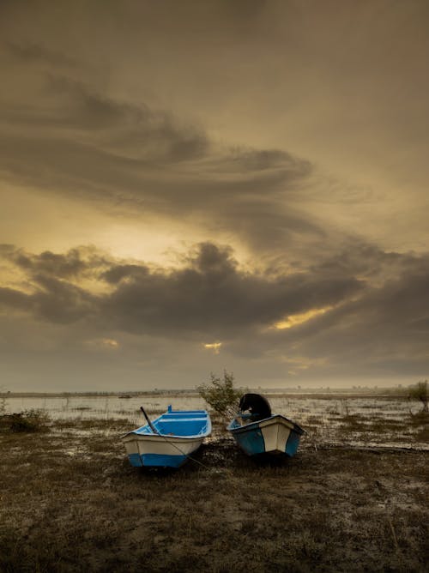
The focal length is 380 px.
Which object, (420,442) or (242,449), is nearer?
(242,449)

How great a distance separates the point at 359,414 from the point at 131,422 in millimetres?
21187

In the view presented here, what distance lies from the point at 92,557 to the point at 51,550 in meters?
0.83

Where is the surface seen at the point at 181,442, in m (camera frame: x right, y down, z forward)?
(-1.08, 5.08, 12.45)

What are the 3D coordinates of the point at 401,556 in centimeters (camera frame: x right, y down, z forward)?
(337, 486, 687)

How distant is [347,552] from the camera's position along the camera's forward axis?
23.1 ft

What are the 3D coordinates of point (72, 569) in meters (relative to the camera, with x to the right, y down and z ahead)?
(-2.39, 4.78, 6.43)

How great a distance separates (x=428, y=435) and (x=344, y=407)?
27.3 m

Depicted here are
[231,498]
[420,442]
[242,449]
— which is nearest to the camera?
[231,498]

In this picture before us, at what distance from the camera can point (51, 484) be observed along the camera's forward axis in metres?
11.6

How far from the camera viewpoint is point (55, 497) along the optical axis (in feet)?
34.1

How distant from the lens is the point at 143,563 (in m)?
6.65

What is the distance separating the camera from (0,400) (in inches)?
3071

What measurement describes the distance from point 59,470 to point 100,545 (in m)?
6.96

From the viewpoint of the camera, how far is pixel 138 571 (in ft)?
20.9

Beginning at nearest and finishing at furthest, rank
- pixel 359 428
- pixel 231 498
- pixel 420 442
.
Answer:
1. pixel 231 498
2. pixel 420 442
3. pixel 359 428

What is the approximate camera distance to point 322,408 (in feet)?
151

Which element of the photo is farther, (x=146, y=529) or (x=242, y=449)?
(x=242, y=449)

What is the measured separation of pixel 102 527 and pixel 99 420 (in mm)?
23999

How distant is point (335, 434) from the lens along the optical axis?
21.8m

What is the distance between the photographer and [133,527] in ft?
26.8

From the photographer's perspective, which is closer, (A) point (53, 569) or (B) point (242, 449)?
(A) point (53, 569)

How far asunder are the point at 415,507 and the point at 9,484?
1150 centimetres
